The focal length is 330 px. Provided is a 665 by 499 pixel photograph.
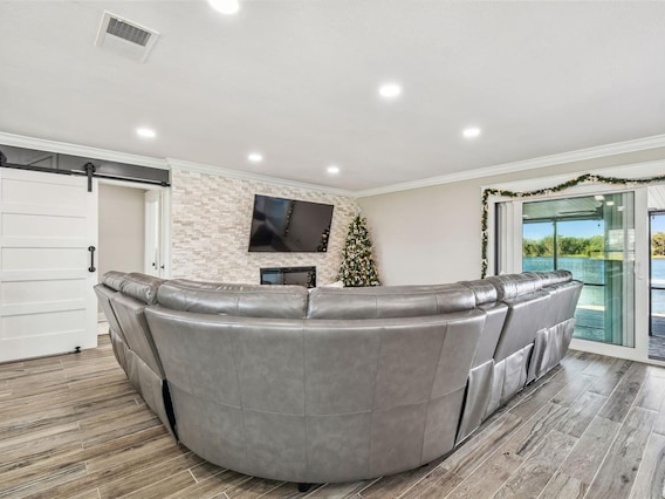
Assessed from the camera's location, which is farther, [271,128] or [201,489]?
[271,128]

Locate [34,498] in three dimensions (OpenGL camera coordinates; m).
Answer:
(-1.46, -1.22, -1.70)

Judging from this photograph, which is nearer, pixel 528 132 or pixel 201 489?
pixel 201 489

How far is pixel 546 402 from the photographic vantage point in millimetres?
2608

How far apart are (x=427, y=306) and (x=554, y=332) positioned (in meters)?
2.23

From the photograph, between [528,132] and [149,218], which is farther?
[149,218]

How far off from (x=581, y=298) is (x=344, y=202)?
4.35 meters

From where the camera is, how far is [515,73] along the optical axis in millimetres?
2257

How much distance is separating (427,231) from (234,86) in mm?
4052

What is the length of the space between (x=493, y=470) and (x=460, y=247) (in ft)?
12.6

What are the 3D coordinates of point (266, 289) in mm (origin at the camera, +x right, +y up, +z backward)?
(-325, -201, -1664)

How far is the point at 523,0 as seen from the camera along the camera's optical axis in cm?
161

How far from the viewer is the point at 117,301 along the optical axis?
7.50 ft

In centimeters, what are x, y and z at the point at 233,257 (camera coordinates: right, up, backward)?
(-156, -12, -534)

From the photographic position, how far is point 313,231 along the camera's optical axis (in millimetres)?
6206

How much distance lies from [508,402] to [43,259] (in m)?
5.12

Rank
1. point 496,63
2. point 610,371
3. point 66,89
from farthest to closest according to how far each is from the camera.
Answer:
point 610,371, point 66,89, point 496,63

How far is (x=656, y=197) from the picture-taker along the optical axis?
16.5ft

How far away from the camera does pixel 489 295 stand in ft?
6.58

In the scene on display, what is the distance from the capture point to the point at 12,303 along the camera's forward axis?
152 inches

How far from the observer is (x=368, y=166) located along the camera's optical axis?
492 cm

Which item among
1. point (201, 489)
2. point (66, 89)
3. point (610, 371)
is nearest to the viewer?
point (201, 489)

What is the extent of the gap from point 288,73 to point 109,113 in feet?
6.23
